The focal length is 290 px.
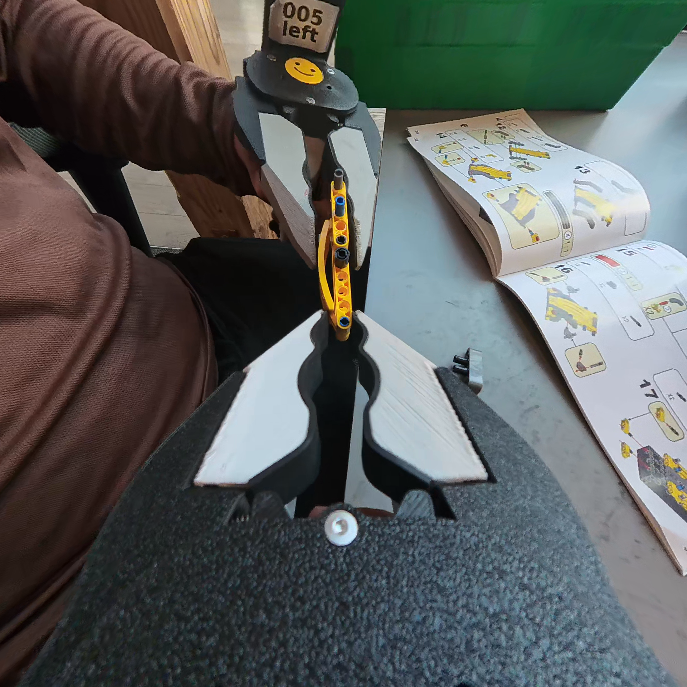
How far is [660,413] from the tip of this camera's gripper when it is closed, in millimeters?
195

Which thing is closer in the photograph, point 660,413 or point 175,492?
point 175,492

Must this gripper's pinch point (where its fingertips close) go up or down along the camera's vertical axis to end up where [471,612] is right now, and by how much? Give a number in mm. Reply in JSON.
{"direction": "down", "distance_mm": 53}

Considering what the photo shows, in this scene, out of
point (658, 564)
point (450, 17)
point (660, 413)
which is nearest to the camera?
point (658, 564)

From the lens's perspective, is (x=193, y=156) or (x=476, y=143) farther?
(x=193, y=156)

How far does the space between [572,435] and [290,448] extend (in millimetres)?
177

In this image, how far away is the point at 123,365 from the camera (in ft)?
0.64

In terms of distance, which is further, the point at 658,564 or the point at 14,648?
the point at 14,648

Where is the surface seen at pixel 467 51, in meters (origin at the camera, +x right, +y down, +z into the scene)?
(0.109, -0.256, 0.253)

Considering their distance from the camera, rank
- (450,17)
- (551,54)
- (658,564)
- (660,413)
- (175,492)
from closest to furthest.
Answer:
(175,492), (658,564), (660,413), (450,17), (551,54)

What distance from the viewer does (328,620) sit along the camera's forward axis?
0.04 meters

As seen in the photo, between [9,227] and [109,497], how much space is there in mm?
173

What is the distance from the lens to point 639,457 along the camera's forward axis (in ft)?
0.53

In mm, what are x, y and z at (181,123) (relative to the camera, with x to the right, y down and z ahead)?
(-149, -202, 264)

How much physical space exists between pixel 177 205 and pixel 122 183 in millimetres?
977

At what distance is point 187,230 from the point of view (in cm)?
114.2

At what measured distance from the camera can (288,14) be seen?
175 millimetres

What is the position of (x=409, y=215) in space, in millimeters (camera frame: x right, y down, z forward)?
(55, -106, 239)

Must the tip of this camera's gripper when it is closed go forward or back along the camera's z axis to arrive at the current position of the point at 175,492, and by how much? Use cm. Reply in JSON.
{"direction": "back", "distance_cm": 9.2}

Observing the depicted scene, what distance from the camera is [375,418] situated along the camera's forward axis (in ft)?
0.26

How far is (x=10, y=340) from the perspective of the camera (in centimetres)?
15.1

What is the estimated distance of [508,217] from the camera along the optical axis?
202mm

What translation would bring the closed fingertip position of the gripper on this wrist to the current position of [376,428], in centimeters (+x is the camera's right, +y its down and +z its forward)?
(0.9, 3.6, -7.7)

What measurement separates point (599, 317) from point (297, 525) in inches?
8.88

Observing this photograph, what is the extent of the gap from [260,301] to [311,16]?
22.9 cm

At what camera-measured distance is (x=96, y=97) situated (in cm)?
26.1

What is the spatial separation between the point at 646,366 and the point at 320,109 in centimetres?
26.1
